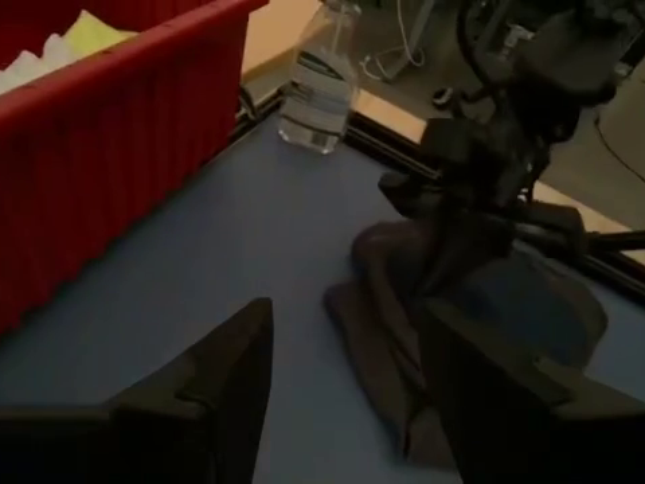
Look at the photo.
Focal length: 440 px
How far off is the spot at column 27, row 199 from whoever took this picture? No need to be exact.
30 cm.

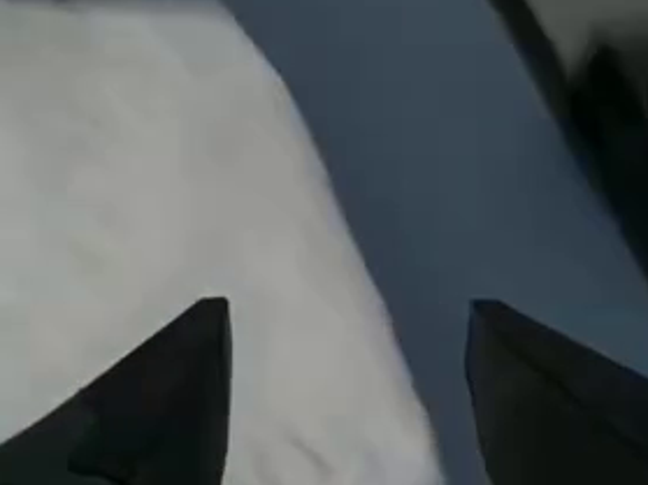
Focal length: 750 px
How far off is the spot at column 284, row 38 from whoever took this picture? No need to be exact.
36 cm.

